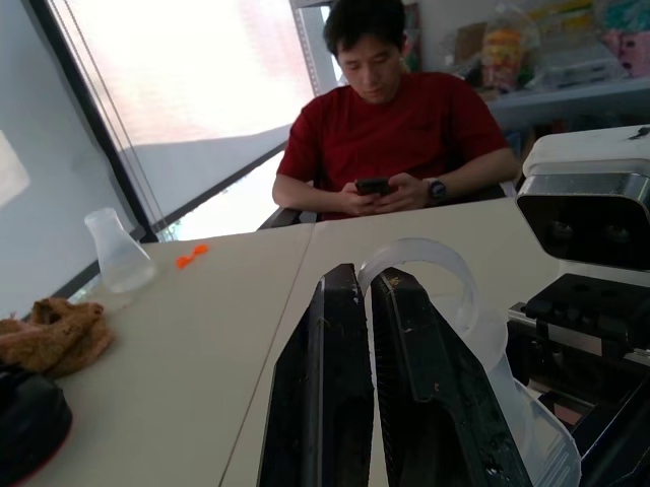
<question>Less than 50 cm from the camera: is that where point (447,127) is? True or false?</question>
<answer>false</answer>
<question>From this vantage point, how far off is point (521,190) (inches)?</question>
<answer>5.9 in</answer>
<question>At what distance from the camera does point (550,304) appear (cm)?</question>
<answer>15.7 cm</answer>
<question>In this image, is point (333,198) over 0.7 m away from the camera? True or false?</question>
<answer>true</answer>
